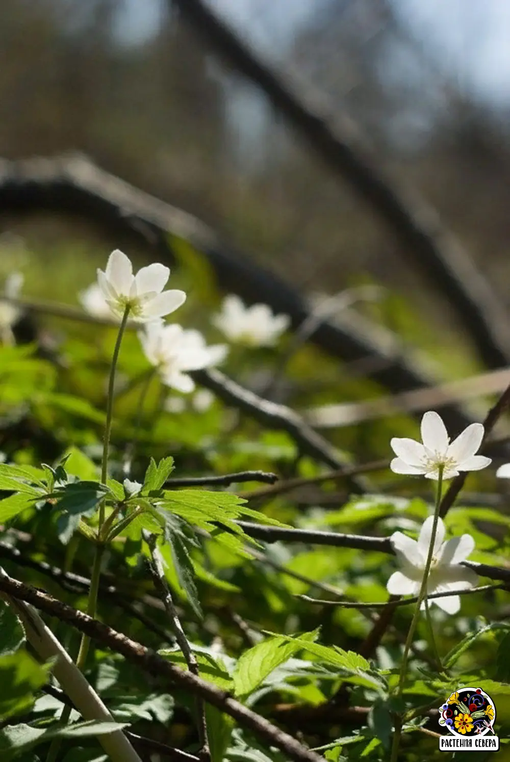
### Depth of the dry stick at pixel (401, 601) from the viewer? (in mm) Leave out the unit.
377

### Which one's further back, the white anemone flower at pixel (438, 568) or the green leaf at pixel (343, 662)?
white anemone flower

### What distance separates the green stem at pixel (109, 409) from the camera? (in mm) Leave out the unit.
380

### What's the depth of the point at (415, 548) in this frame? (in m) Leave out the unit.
0.394

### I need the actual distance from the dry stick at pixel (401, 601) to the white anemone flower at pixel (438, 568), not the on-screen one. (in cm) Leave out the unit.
2.3

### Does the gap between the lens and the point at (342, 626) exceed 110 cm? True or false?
False

